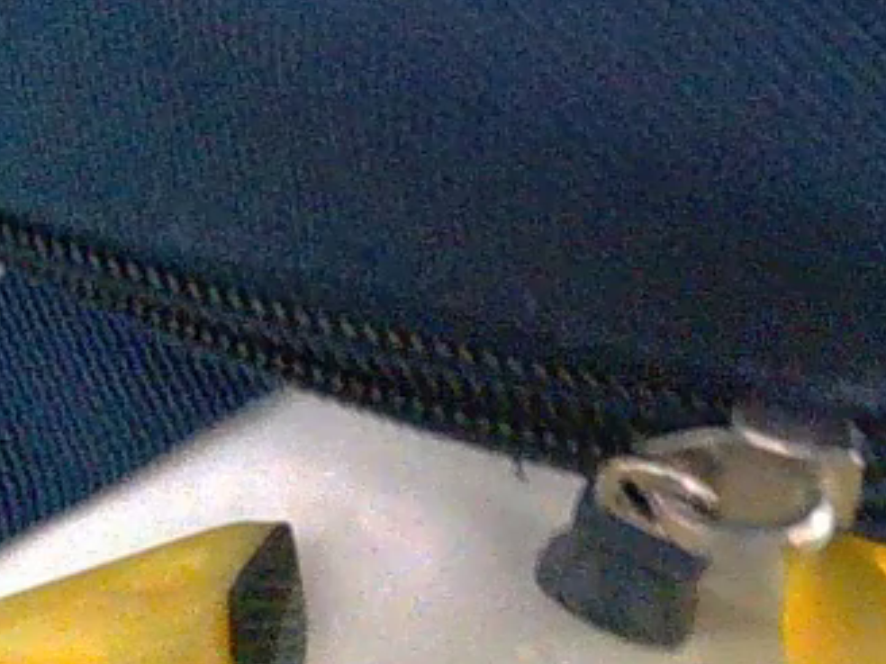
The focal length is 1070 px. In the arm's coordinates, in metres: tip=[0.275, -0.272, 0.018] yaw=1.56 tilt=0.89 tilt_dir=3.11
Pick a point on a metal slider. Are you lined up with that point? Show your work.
Metal slider: at (765, 479)
Spot straight below the gripper: (538, 574)
Gap right in the image ~ 0.016 m
Gap up in the image ~ 0.004 m
Image right, in the arm's axes = (cos(yaw), sin(yaw)) = (cos(1.56), sin(1.56)) = (0.011, 1.000)
Image up, in the arm's axes = (-sin(yaw), cos(yaw)) = (-1.000, 0.011)
Move = gap right * image right + gap up * image up = 0.016 * (0.011, 1.000) + 0.004 * (-1.000, 0.011) = (-0.004, 0.016) m
New position = tip + move = (0.275, -0.272) + (-0.004, 0.016) = (0.271, -0.256) m
Length of the move = sqrt((-0.004)**2 + 0.016**2) = 0.016 m
Lined up (within 0.02 m)? 0.016 < 0.02, so yes
